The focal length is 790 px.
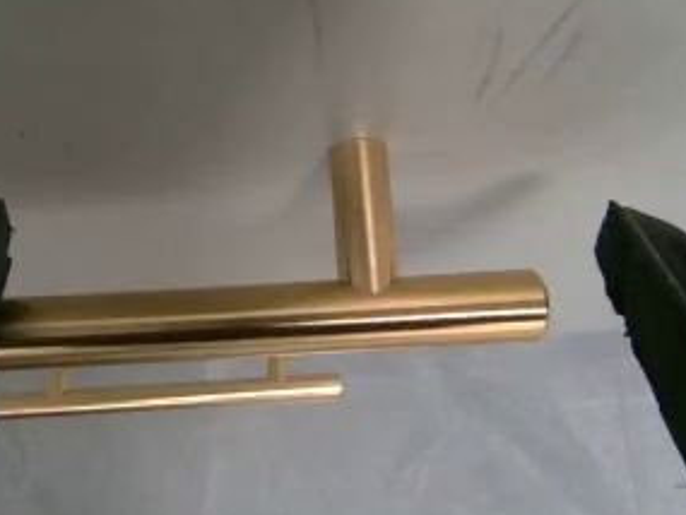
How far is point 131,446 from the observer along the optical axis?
51.7 cm

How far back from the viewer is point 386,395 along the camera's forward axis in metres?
0.549

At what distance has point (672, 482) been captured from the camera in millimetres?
565

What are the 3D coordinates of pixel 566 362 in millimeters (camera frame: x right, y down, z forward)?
(154, 74, 574)

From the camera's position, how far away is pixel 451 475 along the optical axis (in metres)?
0.542

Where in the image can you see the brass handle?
[184,323]

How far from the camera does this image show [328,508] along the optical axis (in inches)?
20.69

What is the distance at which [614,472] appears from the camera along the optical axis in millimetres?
561

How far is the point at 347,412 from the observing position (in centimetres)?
54.3

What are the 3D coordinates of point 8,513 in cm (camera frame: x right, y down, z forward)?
(-22.1, 16.9, 49.5)

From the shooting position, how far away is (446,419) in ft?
1.806
